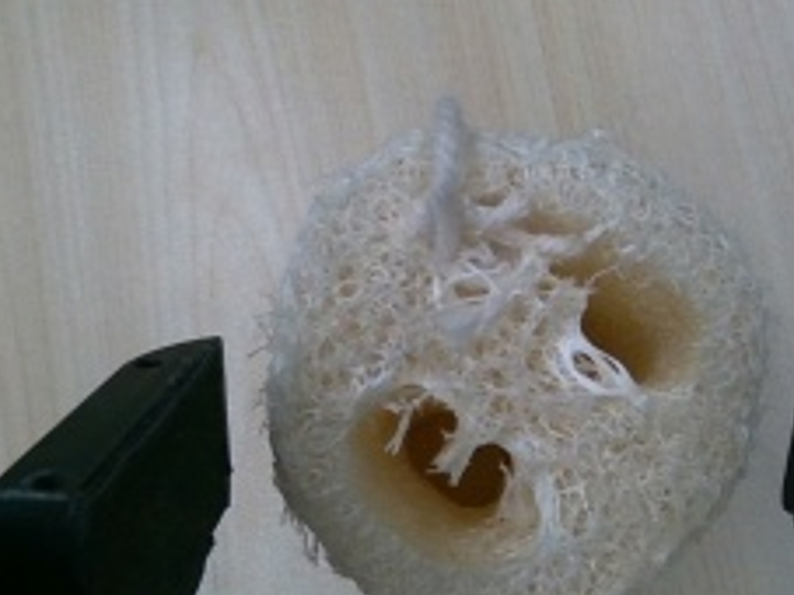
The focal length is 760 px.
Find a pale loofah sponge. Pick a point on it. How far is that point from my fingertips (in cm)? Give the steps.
Where the fingertips would meet: at (492, 369), depth ≈ 11.2 cm
Pale loofah sponge: at (519, 348), depth ≈ 9.0 cm
Ahead = object depth − fingertip depth = 9.0 − 11.2 = -2.2 cm
Right of the fingertips ≈ 0.1 cm
Down from the fingertips ≈ -0.4 cm
Total distance = √(ahead² + right² + down²) = √((-2.2)² + 0.1² + (-0.4)²) = 2.2 cm
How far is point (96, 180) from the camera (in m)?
0.183
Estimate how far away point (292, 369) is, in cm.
9.0
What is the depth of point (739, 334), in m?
0.089
